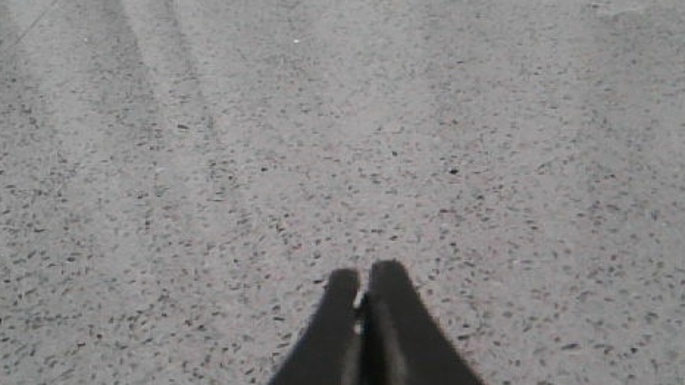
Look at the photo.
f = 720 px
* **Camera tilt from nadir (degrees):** 55
